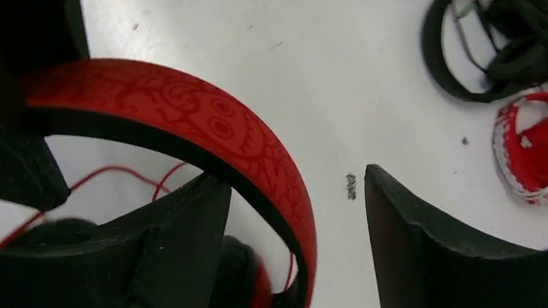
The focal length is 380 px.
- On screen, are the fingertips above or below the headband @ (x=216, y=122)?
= Below.
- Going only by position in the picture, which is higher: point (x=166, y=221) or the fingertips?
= The fingertips.
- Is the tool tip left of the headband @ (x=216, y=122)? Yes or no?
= No.
